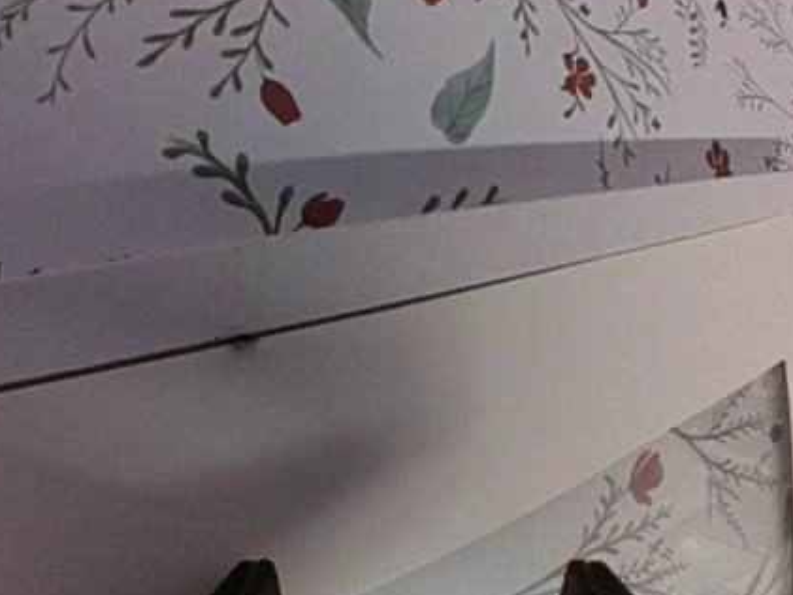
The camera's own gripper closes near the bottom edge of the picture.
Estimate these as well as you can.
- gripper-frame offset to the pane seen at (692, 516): right by 3.3in, down by 2.3in, forward by 2.6in
